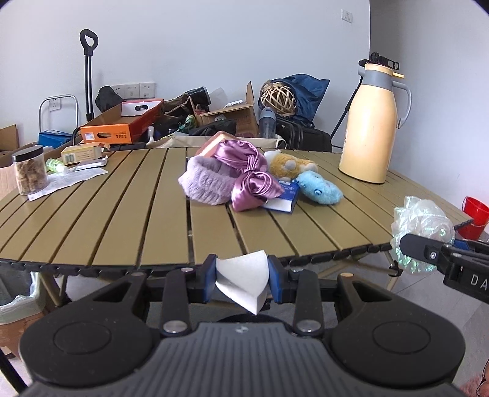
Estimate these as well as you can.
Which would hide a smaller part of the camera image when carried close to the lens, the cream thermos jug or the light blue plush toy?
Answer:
the light blue plush toy
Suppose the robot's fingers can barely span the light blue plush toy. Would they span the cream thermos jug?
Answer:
no
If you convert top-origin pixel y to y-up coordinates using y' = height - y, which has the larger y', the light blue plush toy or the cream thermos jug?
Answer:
the cream thermos jug
